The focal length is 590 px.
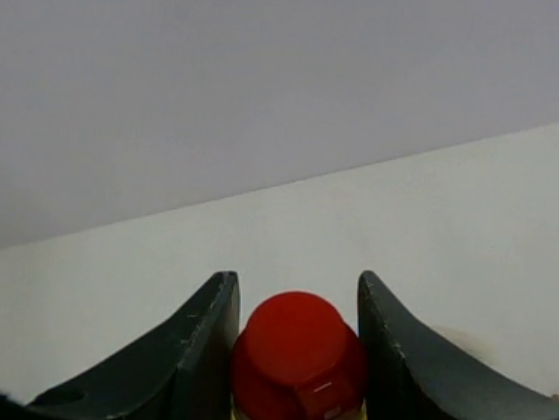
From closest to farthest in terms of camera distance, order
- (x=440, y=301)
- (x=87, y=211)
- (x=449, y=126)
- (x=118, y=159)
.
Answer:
(x=440, y=301), (x=118, y=159), (x=87, y=211), (x=449, y=126)

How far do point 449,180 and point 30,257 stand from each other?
0.510 meters

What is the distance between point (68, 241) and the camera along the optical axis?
0.698m

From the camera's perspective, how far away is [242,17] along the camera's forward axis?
1.820 ft

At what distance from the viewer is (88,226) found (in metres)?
0.704

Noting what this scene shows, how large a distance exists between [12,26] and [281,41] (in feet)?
0.807

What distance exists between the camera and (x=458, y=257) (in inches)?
25.15

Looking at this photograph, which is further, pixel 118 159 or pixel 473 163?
pixel 473 163

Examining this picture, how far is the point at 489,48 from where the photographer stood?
0.655 m

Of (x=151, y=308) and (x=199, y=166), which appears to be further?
(x=199, y=166)

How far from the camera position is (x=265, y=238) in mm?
677

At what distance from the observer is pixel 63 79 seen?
55.8 centimetres

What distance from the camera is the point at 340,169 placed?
29.14 inches

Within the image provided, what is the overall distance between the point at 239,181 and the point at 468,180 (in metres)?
0.282

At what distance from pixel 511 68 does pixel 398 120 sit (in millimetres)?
147

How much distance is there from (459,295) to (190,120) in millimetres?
339

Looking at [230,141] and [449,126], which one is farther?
[449,126]

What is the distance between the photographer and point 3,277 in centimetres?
66.8

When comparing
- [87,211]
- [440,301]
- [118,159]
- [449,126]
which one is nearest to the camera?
[440,301]

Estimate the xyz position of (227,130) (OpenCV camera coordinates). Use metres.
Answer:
(-0.057, -0.088, 0.649)

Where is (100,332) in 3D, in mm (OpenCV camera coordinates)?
(-185, 127, 609)

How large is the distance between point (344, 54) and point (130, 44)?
218 millimetres

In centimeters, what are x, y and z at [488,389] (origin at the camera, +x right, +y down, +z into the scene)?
(2.8, 2.4, 7.6)
